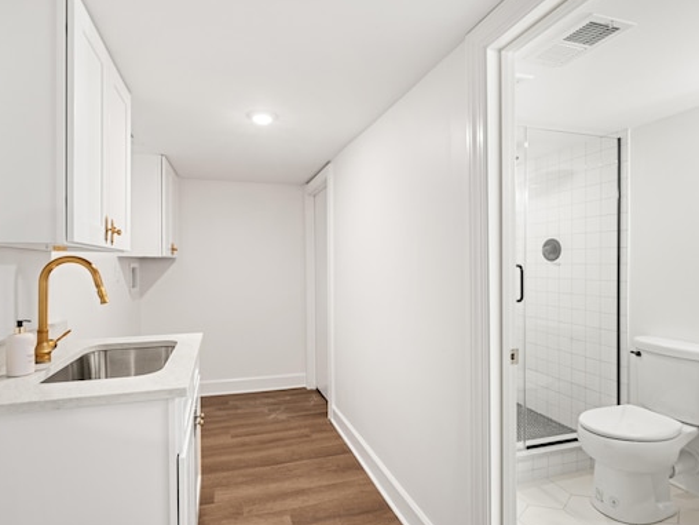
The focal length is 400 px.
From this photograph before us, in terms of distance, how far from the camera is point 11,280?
4.71 ft

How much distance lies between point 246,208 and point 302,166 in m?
0.98

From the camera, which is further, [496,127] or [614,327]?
[614,327]

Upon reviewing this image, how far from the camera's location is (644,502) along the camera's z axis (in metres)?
2.15

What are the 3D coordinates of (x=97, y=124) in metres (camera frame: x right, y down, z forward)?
(-0.92, -0.50, 1.40)

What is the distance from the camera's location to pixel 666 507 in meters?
2.21

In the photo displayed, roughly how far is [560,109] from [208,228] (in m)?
3.26

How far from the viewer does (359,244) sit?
2.78 meters

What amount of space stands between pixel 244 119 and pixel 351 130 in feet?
2.30

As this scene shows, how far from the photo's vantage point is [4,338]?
1390mm

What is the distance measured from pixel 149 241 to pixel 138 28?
76.2 inches

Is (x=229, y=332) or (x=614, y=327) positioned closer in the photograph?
(x=614, y=327)

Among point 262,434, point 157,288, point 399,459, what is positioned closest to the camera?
point 399,459

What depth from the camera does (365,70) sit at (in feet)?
6.06

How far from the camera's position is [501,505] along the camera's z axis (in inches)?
59.1

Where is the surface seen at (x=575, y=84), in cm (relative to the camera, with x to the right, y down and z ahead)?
(115, -90, 208)

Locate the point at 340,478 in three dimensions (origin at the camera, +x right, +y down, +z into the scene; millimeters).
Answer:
(-63, 1386, 2533)

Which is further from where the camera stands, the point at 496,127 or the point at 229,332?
the point at 229,332

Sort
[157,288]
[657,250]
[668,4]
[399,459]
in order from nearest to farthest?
[668,4] < [399,459] < [657,250] < [157,288]

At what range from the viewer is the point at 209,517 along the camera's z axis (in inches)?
82.7

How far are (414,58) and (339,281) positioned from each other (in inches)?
73.7

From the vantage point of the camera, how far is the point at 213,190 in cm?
411

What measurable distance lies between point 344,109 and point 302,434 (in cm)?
248
